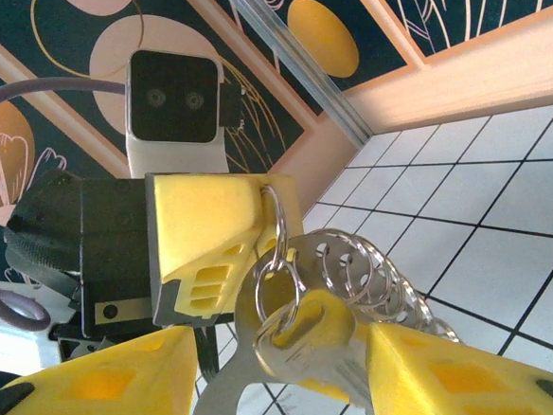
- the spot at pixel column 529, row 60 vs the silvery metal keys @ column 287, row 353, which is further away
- The spot at pixel column 529, row 60
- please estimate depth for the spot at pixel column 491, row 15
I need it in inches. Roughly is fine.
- ~18 inches
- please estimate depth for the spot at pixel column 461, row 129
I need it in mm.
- ~583 millimeters
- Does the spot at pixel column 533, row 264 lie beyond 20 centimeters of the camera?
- Yes
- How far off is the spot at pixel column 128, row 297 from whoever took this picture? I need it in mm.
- ~162 millimeters
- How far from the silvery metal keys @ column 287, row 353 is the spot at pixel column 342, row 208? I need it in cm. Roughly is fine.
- ~60 centimeters
